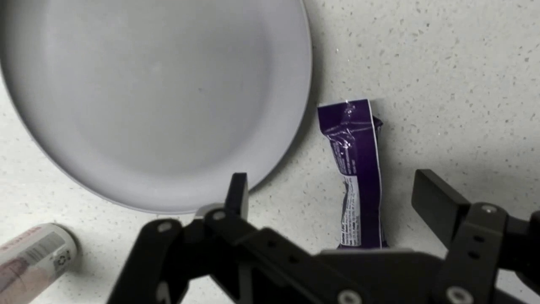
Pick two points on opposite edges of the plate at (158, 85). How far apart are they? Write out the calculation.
Actual size ≈ 25.5 cm
Edge pixels: (14, 106), (305, 106)
Apparent size = 305 - 14 = 291 px
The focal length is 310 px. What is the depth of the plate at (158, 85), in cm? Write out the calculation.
Depth = focal length * actual size / apparent size = 310 * 25.5 / 291 = 27.2 cm
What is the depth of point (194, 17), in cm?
25.1
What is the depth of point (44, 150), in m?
0.279
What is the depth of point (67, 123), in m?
0.284
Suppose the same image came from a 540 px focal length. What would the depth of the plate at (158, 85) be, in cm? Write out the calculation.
Depth = focal length * actual size / apparent size = 540 * 25.5 / 291 = 47.3 cm
